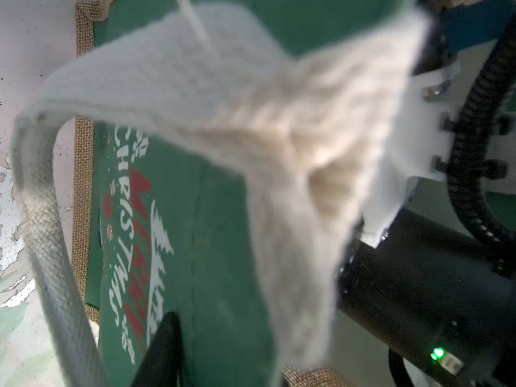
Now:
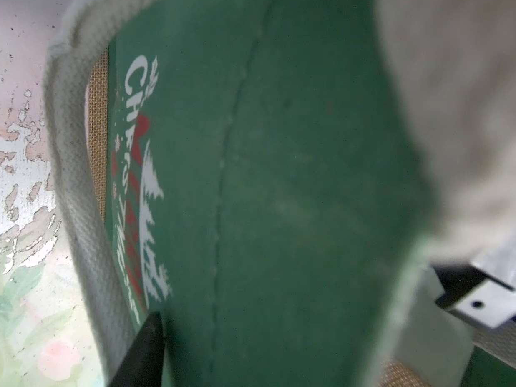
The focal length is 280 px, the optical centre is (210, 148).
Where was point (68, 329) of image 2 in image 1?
[50, 371]
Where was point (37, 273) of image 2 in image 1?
[19, 313]
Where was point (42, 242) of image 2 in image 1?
[25, 281]
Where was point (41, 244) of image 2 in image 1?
[24, 283]
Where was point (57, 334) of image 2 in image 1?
[38, 376]
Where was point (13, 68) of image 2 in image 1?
[1, 114]
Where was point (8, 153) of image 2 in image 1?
out of view
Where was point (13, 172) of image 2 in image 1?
out of view
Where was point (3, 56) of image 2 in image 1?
out of view
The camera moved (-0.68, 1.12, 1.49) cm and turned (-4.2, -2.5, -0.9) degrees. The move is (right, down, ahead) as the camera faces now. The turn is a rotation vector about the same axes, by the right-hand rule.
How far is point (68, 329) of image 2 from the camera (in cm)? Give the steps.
Same point in image 1: (50, 371)
Lens distortion: small, but non-square pixels can throw off triangulation
Estimated depth ≈ 25.8 cm
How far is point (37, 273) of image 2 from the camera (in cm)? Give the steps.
Same point in image 1: (19, 313)
Lens distortion: small, but non-square pixels can throw off triangulation
Estimated depth ≈ 23.4 cm
